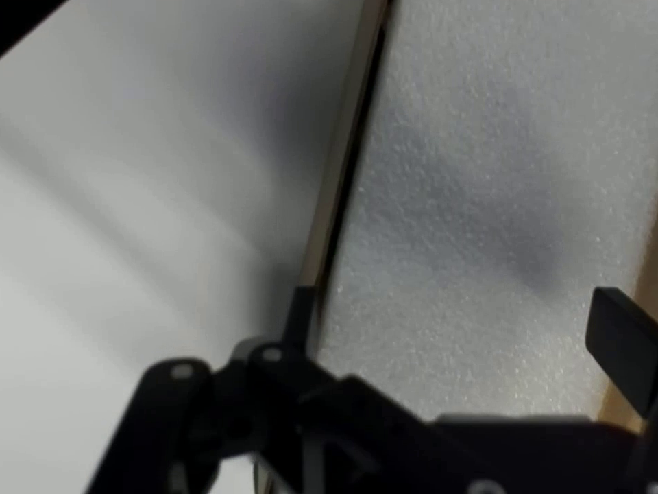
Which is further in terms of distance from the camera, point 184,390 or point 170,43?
point 170,43

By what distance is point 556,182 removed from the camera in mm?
190

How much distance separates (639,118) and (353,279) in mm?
133

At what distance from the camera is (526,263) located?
0.19 m

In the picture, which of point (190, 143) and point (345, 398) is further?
point (190, 143)

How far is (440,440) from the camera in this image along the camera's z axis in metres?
0.08

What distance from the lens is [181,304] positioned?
19.8 centimetres

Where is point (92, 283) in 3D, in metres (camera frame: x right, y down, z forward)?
(-0.087, 0.014, 0.191)

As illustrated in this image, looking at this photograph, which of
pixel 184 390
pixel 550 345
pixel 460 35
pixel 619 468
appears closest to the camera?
pixel 619 468

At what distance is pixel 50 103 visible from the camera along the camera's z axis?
0.590 feet

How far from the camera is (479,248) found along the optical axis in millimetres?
187

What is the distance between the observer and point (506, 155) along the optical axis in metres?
0.18

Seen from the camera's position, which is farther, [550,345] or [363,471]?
[550,345]

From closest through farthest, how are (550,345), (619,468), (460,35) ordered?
(619,468), (460,35), (550,345)

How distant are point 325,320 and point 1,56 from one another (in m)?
0.14

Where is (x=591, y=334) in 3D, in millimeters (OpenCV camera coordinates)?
(82, 27, 154)

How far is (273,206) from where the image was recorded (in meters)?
0.20

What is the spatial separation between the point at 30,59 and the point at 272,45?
82 millimetres

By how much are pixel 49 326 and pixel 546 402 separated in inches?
7.66

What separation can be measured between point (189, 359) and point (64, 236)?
0.338ft

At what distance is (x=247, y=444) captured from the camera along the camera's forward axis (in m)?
0.12

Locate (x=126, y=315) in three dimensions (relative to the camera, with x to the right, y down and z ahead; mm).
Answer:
(-76, 26, 195)

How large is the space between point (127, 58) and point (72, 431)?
141 millimetres
